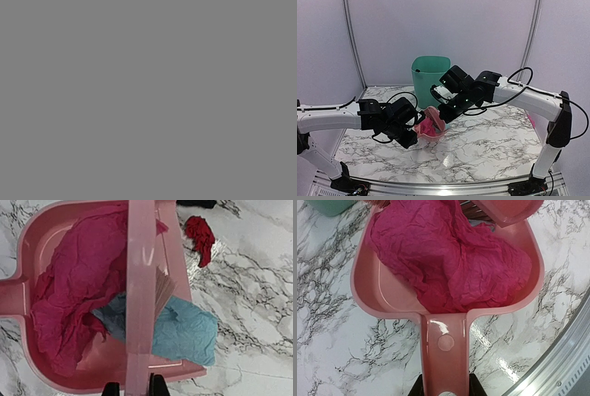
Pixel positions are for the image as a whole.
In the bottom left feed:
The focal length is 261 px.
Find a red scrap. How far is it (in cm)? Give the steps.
Position in the image: (201, 236)
Opposite edges: (192, 217), (210, 261)
Size in pixels = √((210 − 192)² + (261 − 217)²) = 48 px
Real size ≈ 5.6 cm
Distance from the camera = focal length × real size / size in pixels = 261 × 5.6 / 48 = 30.4 cm
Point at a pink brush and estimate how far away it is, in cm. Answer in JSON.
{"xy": [140, 278], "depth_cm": 8.5}
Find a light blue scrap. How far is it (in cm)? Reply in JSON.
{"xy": [187, 331], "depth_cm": 16.5}
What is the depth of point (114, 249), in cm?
15.6
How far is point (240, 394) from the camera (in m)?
0.268
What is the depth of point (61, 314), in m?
0.155
